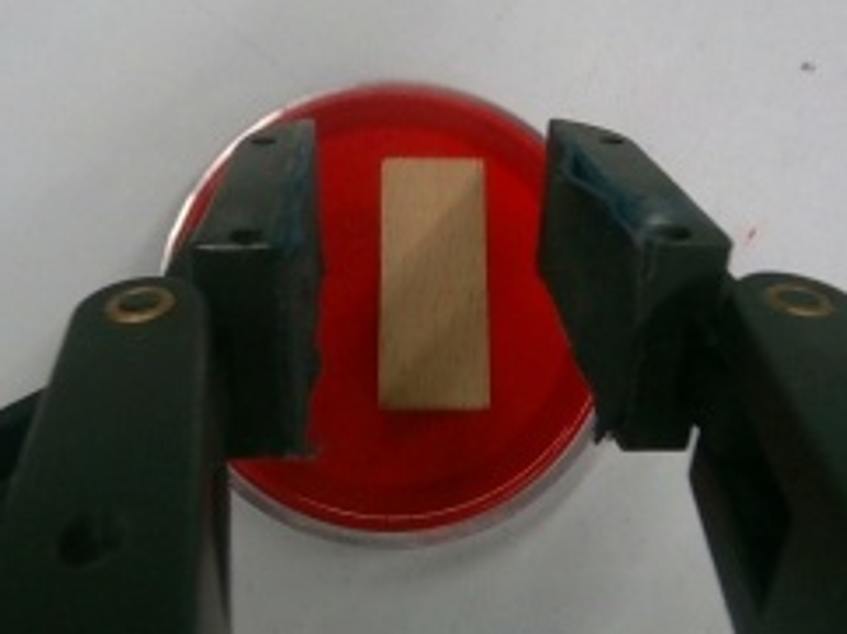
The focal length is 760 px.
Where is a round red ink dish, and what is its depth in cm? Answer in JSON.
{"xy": [414, 474], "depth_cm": 12.2}
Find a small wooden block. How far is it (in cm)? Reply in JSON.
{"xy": [435, 295], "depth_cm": 9.9}
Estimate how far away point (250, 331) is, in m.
0.078
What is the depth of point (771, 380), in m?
0.067
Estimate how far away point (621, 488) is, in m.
0.135
